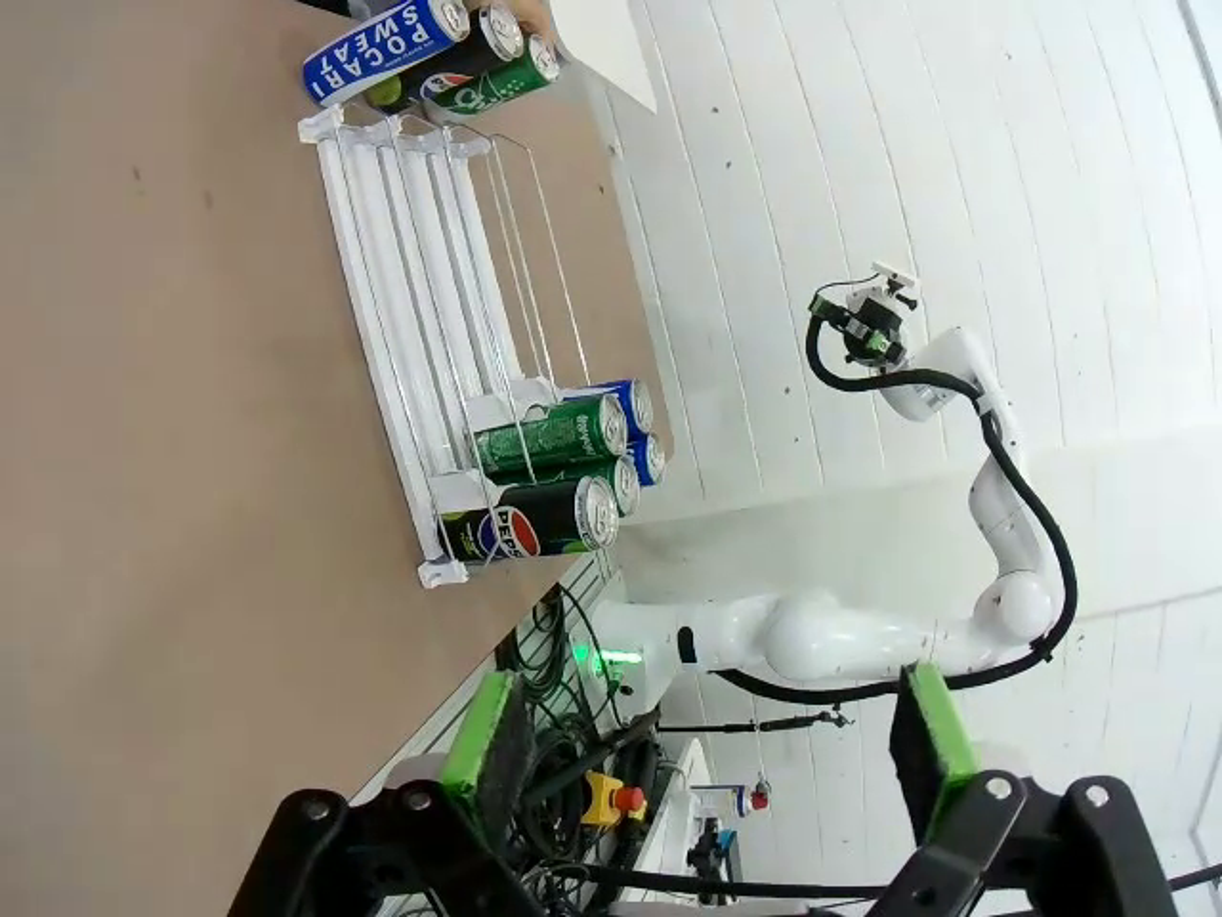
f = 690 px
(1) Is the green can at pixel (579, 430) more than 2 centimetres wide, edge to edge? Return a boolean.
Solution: true
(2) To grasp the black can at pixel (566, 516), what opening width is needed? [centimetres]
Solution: 5.2 centimetres
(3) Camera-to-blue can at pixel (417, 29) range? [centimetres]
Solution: 41.0 centimetres
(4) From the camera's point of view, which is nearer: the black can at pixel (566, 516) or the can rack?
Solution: the black can
